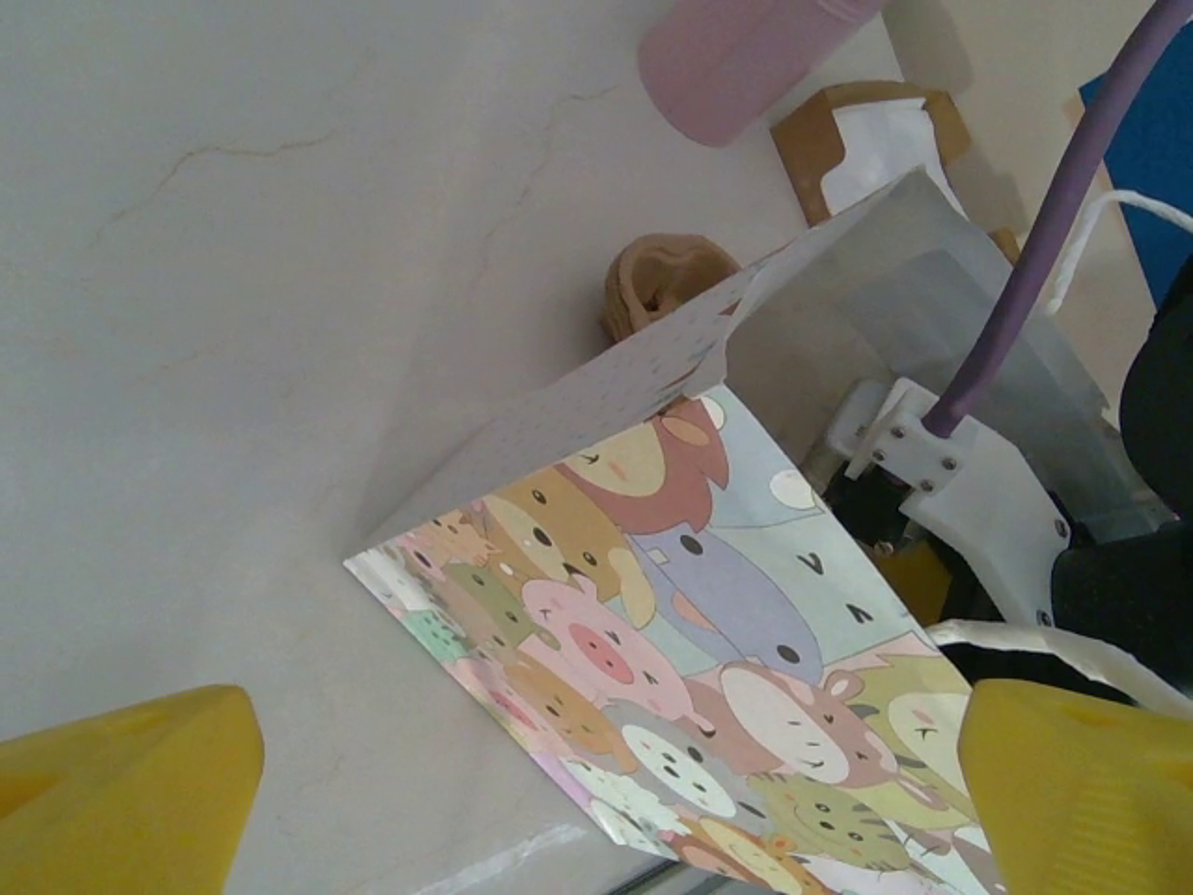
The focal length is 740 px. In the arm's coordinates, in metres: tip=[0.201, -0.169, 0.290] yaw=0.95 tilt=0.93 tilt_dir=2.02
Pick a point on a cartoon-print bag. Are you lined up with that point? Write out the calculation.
Cartoon-print bag: at (644, 592)
Where the gripper would land if lowered vertically: (258, 706)
Offset right in the picture ≈ 0.067 m
Offset up in the picture ≈ 0.030 m
Picture right, in the arm's axes = (cos(yaw), sin(yaw)) = (cos(0.95), sin(0.95)) = (0.582, 0.813)
Picture up, in the arm's axes = (-sin(yaw), cos(yaw)) = (-0.813, 0.582)
Move = offset right · picture right + offset up · picture up = 0.067 · (0.582, 0.813) + 0.030 · (-0.813, 0.582) = (0.015, 0.072) m
New position = tip + move = (0.201, -0.169) + (0.015, 0.072) = (0.216, -0.097) m
Distance to move = √(0.015² + 0.072²) = 0.074 m
Lined up (within 0.02 m)? 0.074 ≥ 0.02, so no
